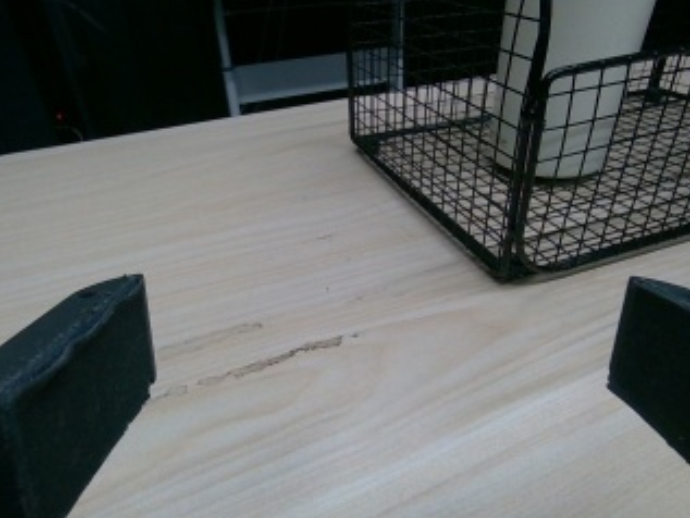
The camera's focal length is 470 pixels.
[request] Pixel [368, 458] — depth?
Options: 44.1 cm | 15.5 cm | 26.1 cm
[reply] 15.5 cm
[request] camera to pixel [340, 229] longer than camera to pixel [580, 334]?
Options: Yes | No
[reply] Yes
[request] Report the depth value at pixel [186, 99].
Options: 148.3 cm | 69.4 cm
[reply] 148.3 cm
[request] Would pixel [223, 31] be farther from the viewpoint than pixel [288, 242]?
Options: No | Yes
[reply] Yes
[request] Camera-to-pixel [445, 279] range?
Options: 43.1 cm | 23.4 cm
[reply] 23.4 cm
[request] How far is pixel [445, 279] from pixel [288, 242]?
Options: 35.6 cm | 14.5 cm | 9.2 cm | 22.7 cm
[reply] 9.2 cm
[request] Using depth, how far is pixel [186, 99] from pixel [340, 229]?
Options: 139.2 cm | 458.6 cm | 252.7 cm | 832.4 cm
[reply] 139.2 cm
